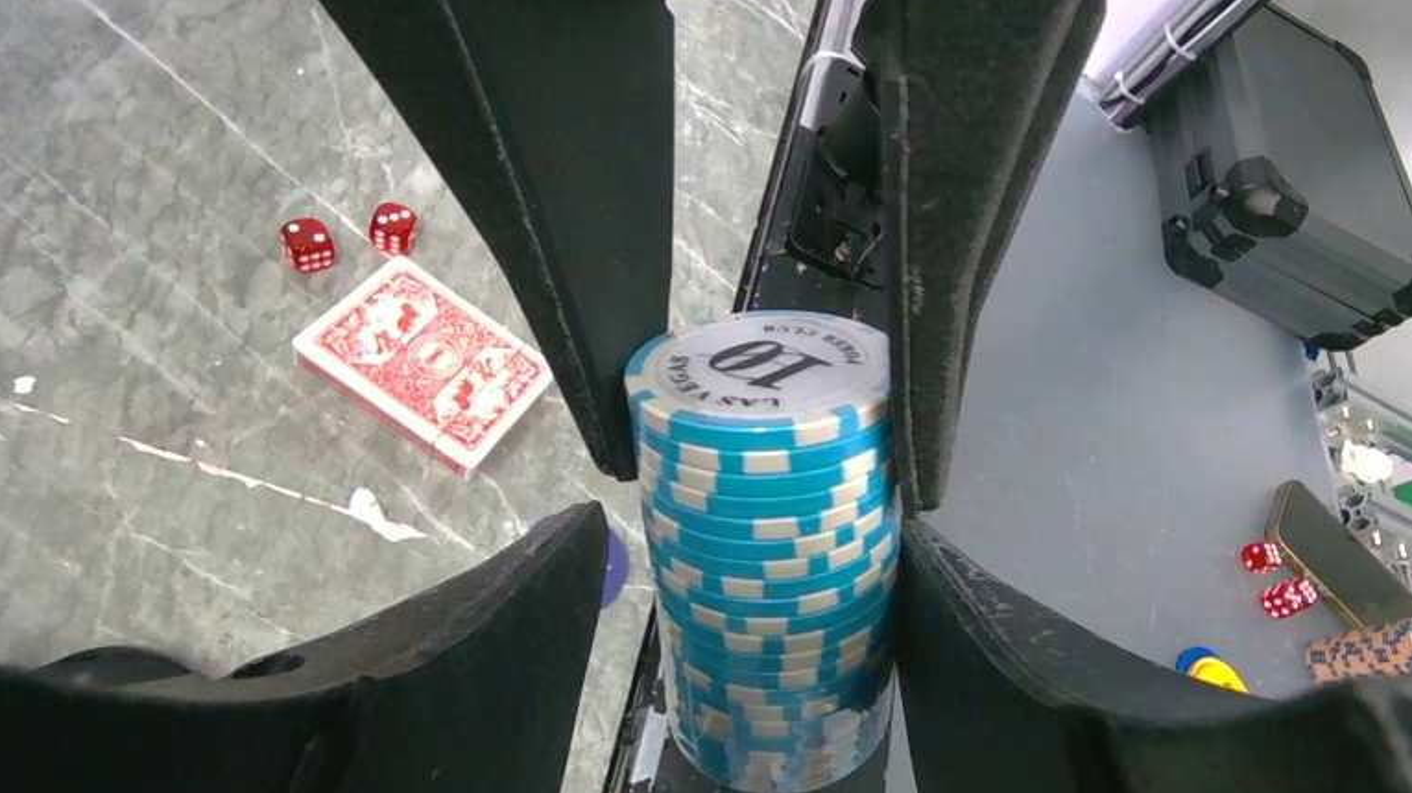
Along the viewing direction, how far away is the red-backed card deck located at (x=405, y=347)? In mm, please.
346

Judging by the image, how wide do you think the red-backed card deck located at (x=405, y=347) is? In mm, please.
90

